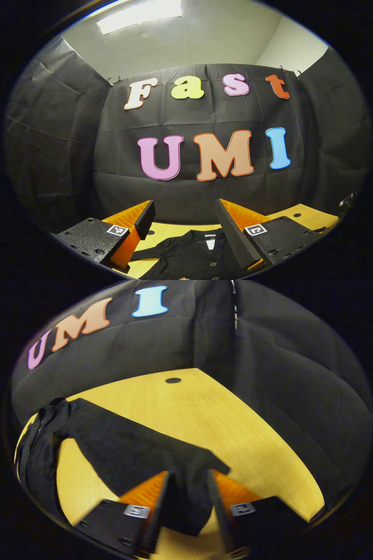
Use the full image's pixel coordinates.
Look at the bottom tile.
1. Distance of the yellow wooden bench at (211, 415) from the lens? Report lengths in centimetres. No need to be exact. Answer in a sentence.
Relative to the camera, the yellow wooden bench at (211, 415) sits at a depth of 27cm.
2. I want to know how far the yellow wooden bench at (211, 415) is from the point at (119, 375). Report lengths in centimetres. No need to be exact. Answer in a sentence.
Taking depth into account, the yellow wooden bench at (211, 415) and the point at (119, 375) are 54cm apart.
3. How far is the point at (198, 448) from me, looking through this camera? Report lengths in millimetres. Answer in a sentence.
From the lens, the point at (198, 448) is about 199mm away.
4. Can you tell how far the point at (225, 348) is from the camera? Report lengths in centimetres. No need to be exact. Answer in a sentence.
Along the camera's viewing axis, the point at (225, 348) is 60cm out.
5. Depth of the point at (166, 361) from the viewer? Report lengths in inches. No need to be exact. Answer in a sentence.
The distance between the lens and the point at (166, 361) is 23in.
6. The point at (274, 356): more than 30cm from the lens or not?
yes
